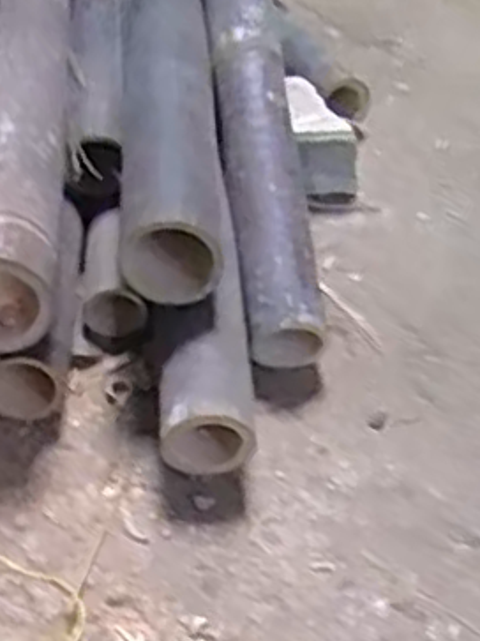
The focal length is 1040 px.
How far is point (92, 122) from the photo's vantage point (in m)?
0.881

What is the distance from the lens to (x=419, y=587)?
69.3 cm

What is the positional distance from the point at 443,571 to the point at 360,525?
6.5 cm

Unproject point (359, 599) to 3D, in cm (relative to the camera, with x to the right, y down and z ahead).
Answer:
(8.0, 18.6, 68.3)

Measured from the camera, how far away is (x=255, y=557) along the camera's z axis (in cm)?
70.1

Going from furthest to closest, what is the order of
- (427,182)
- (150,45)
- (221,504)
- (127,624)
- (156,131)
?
1. (427,182)
2. (150,45)
3. (156,131)
4. (221,504)
5. (127,624)

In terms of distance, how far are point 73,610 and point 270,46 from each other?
527 millimetres

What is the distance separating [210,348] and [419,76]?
0.588 meters

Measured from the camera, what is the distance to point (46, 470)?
2.425ft

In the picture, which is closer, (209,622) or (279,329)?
(209,622)

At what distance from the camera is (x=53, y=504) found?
72.0cm

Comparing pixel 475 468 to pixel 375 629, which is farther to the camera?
pixel 475 468

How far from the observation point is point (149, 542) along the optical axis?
70.3 centimetres

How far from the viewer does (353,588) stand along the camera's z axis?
687 mm

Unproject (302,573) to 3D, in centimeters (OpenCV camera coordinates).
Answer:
(4.3, 17.1, 69.5)

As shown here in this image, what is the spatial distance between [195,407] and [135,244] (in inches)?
5.86

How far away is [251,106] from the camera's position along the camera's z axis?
892mm

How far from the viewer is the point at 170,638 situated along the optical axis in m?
0.647

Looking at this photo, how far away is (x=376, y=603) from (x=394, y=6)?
2.654ft

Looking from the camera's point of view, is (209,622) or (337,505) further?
(337,505)

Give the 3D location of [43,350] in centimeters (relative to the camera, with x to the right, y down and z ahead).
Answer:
(-14.3, 2.2, 74.9)

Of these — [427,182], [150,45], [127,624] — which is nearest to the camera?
[127,624]

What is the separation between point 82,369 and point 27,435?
0.078 m
